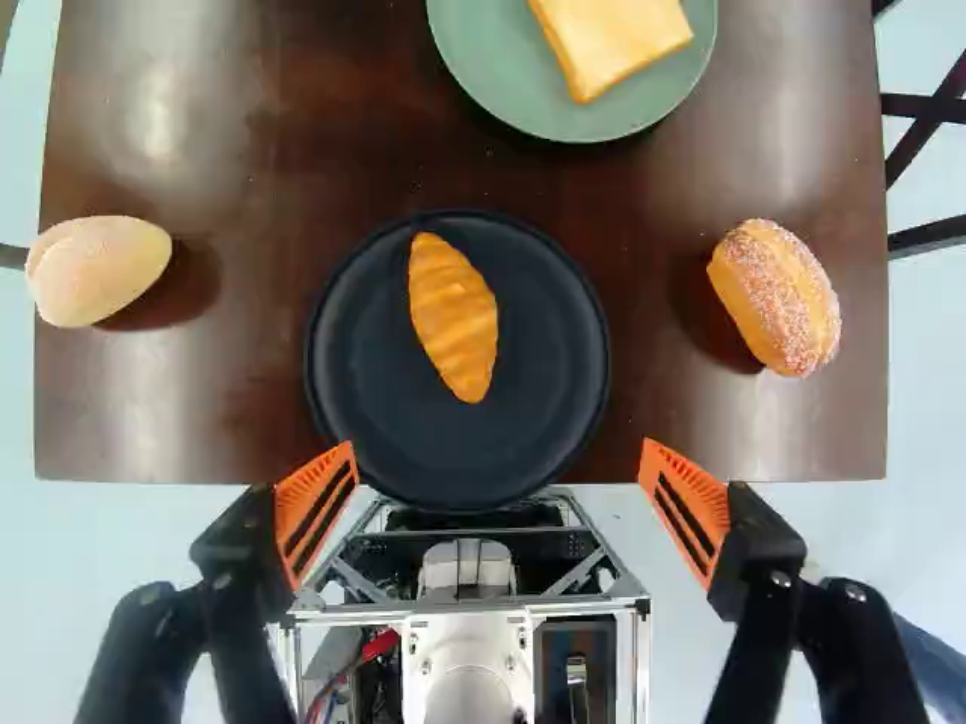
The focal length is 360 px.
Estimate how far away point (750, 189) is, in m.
0.33
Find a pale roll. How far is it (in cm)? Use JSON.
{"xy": [98, 269], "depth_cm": 26.2}
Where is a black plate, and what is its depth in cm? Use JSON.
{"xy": [553, 379], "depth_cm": 32.2}
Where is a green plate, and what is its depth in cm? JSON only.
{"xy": [507, 98], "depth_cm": 31.4}
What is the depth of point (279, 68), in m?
0.32
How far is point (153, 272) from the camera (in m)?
0.29
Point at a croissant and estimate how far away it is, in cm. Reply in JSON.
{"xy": [452, 317], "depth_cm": 27.5}
